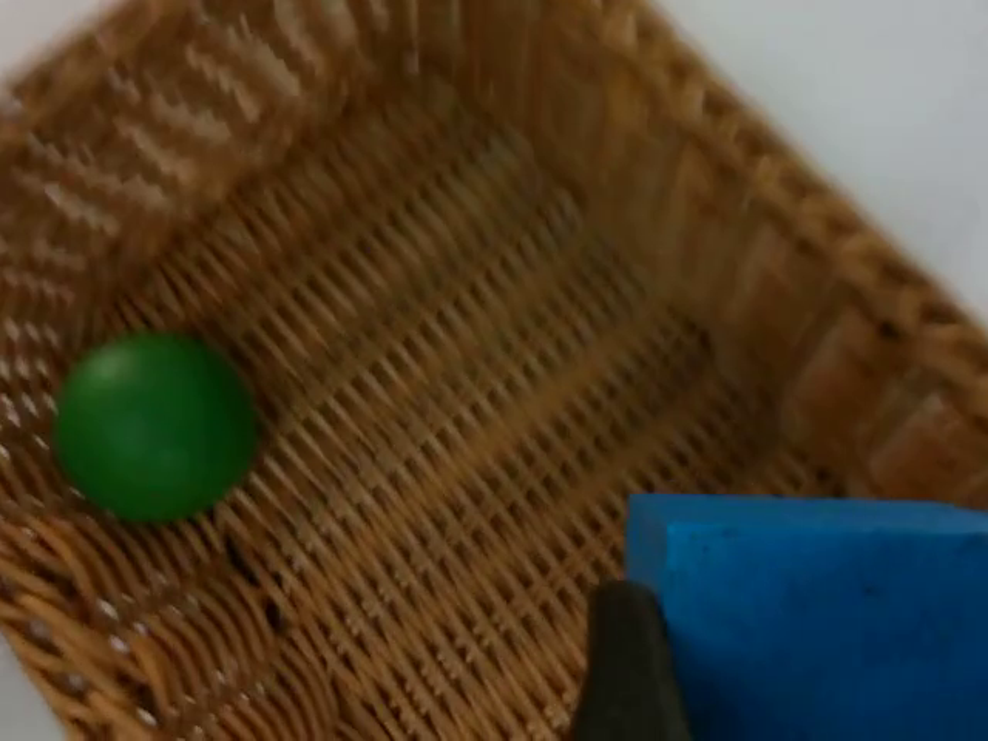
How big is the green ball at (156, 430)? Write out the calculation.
Real size ≈ 4.5 cm
Opposite edges: (156, 334), (156, 521)
Apparent size = 521 − 334 = 187 px
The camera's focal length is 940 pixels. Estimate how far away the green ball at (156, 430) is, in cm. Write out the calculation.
Distance = focal length × real size ÷ apparent size = 940 × 4.5 ÷ 187 = 22.6 cm
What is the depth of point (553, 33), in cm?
21.6
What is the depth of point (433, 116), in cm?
25.8
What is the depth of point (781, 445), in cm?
23.6
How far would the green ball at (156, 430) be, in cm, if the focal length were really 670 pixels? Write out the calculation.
Distance = focal length × real size ÷ apparent size = 670 × 4.5 ÷ 187 = 16.1 cm
